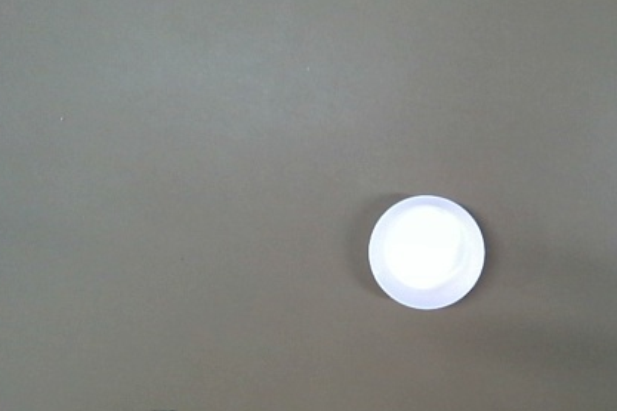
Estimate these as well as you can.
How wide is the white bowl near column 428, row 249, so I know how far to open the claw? 124 mm
